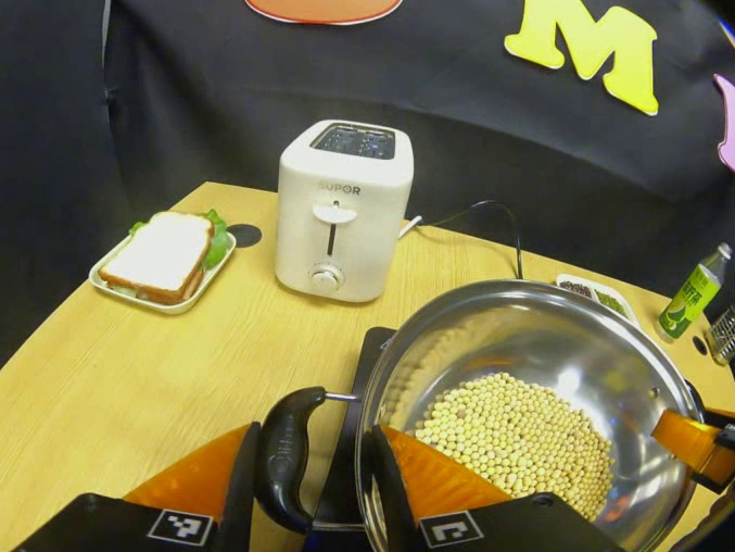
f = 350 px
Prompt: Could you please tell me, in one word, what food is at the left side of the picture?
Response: Sandwich

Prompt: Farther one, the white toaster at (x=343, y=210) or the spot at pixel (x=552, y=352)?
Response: The white toaster at (x=343, y=210)

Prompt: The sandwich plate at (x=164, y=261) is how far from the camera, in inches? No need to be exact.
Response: ~11 in

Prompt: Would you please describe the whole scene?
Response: A white toaster stands on a light wooden table, with a sandwich on a small white plate to its left and a large metal pan holding pale round beans in front of it to the right. A green-labelled bottle and a small divided dish sit toward the right side, and a dark cloth with colourful cut-out shapes hangs behind. Black and orange gripper fingers reach in from the bottom and right, around the pan's handles.

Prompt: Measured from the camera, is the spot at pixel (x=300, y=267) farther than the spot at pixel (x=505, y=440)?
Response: Yes

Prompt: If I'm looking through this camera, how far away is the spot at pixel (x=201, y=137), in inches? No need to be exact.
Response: ~21 in

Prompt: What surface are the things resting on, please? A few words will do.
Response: A light wooden table

